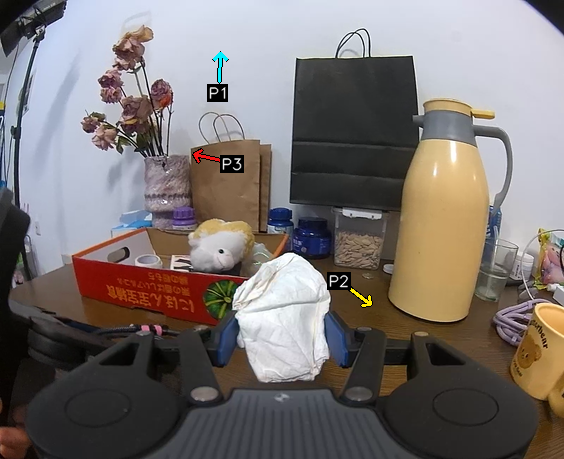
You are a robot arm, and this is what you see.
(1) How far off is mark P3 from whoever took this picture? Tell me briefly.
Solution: Depth: 24.7 inches.
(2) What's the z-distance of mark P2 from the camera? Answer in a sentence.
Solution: I'd say 14.9 inches.
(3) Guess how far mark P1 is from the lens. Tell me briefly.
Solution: Approximately 22.2 inches.
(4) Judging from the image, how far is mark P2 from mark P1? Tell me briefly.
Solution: Around 29.1 inches.
